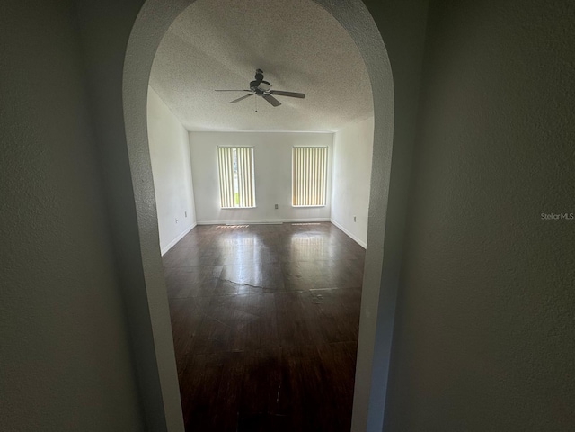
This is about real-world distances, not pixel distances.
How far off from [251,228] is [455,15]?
536 cm

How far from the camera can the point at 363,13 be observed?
0.69m

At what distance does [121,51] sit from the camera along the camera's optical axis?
640 millimetres

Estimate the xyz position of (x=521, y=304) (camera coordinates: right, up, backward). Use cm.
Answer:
(50, -19, -46)

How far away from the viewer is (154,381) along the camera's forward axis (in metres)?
0.88

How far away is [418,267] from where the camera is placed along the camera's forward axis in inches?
30.2

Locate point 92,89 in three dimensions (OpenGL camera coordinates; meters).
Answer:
(-0.60, 0.39, -0.65)

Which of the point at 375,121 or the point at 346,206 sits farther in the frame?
the point at 346,206

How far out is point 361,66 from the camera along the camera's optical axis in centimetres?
238

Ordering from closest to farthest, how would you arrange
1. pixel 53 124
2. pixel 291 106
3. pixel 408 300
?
1. pixel 53 124
2. pixel 408 300
3. pixel 291 106

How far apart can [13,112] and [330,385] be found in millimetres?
2011

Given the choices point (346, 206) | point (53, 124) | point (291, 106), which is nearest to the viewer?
point (53, 124)

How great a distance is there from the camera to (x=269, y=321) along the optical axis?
2.16m

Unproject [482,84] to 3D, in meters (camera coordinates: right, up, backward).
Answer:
(0.48, 0.33, -0.52)

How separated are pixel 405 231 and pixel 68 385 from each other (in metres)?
1.14

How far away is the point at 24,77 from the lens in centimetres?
47

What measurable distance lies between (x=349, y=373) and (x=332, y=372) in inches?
4.8

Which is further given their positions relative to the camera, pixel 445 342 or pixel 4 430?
pixel 445 342

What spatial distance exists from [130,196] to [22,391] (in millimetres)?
516

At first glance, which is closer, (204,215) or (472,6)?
(472,6)

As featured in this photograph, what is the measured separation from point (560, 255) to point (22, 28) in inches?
47.5

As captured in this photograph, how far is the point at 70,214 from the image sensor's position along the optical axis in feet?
1.91

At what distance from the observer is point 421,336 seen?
0.76 meters
